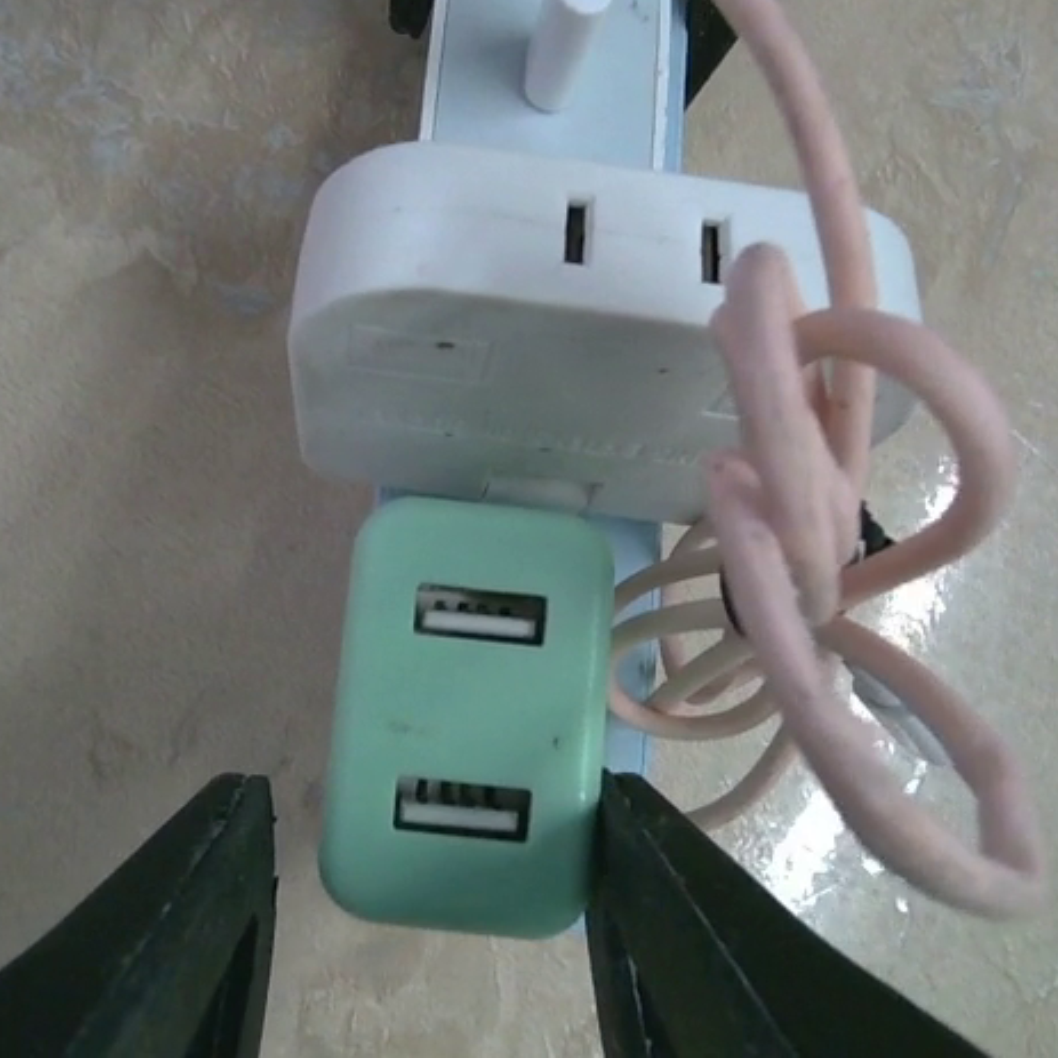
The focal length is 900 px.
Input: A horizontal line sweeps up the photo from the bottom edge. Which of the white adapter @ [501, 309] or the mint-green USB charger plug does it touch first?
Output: the mint-green USB charger plug
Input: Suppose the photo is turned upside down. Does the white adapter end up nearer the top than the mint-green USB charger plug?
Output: no
